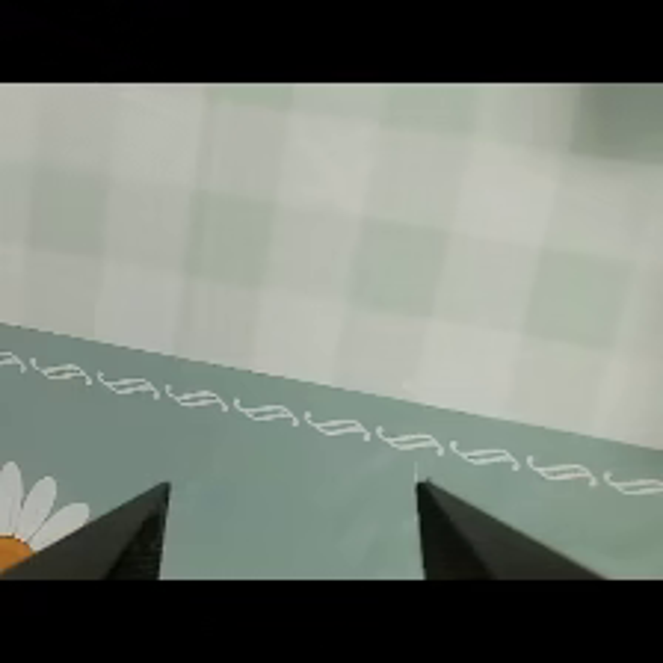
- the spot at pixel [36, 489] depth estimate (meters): 0.363
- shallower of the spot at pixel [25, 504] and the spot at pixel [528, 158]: spot at pixel [528, 158]
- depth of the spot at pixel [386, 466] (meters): 0.330
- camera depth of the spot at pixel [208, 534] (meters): 0.353
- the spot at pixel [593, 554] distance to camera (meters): 0.324
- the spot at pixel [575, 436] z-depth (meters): 0.313
